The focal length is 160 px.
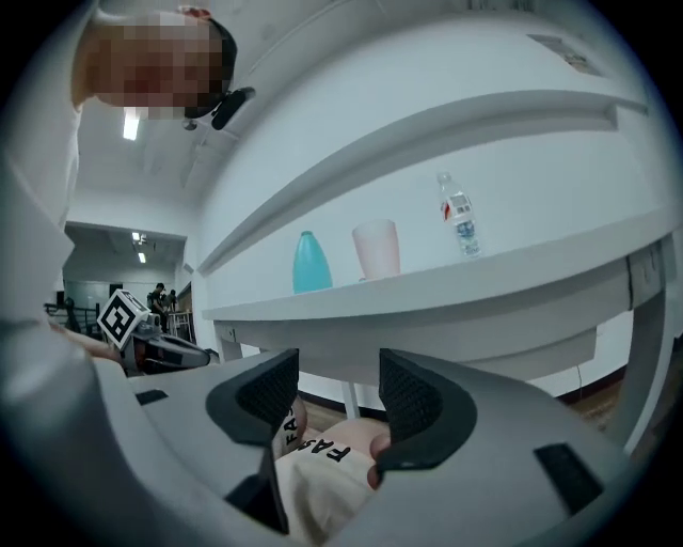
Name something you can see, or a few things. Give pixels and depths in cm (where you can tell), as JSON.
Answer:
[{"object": "teal container", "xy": [311, 264], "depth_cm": 30.6}, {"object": "clear water bottle", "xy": [459, 217]}, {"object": "pink cup", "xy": [376, 251], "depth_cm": 24.1}]

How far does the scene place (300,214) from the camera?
109.1 centimetres

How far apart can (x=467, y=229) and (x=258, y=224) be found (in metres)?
1.534

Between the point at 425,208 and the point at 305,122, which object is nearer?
the point at 425,208

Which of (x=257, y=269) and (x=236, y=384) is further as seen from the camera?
(x=257, y=269)

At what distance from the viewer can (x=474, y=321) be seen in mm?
90

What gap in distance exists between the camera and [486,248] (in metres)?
0.503

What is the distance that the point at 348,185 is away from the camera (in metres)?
0.878

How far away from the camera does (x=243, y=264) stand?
1542 mm

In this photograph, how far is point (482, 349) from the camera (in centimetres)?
8.6

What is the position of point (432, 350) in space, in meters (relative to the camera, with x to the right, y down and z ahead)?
(0.070, 0.060, 0.105)

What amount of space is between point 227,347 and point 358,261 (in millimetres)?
659

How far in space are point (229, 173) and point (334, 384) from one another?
8.451 ft

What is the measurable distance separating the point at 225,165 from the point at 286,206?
1.911m

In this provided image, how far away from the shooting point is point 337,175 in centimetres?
92.2

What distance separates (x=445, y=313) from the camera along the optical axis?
0.330ft

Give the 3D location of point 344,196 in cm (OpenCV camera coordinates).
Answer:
(2.4, -44.2, 89.2)

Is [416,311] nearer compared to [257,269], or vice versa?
[416,311]
